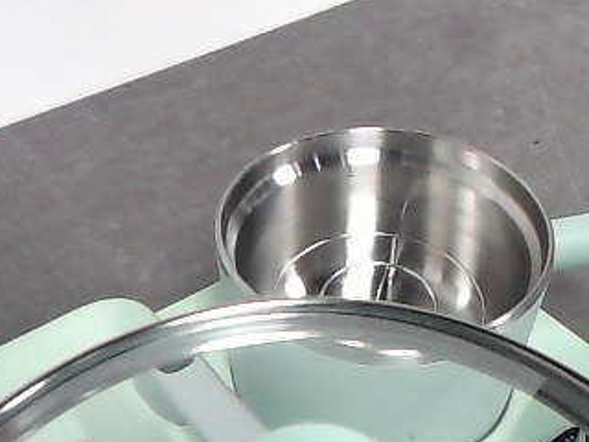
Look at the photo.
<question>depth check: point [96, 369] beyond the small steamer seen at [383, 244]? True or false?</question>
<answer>false</answer>
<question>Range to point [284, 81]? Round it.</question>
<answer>0.76 m</answer>
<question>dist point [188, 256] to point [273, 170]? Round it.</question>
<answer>0.18 m</answer>
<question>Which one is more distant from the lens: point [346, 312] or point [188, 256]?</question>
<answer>point [188, 256]</answer>
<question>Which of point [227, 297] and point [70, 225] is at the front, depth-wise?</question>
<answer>point [227, 297]</answer>
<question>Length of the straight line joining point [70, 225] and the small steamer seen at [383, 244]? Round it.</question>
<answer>0.26 m</answer>
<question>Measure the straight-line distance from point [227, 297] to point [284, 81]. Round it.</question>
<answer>0.42 m</answer>
